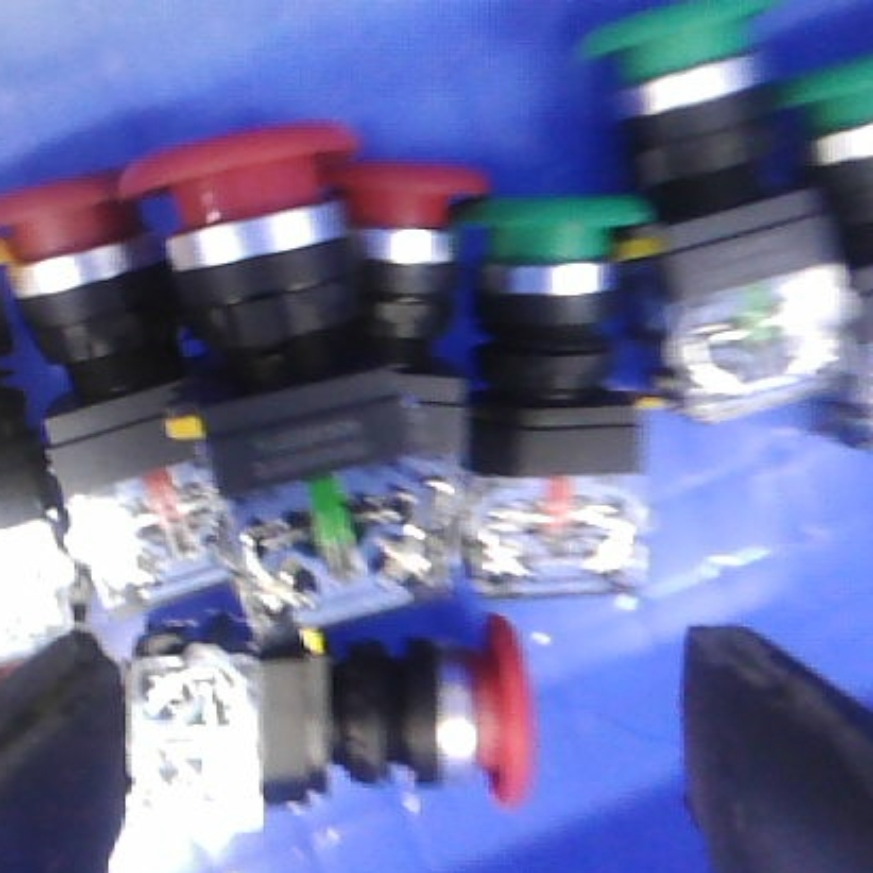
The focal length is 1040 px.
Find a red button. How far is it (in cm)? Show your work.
Position in the image: (243, 175)
Endpoints: (127, 197), (350, 154)
Size in pixels = sqrt((350 - 127)**2 + (197 - 154)**2) = 227 px
Real size ~ 3.6 cm
Depth = focal length * real size / size in pixels = 1040 * 3.6 / 227 = 16.5 cm
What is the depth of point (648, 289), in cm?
20.6
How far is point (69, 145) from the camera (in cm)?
20.3
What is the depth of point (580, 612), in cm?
23.8
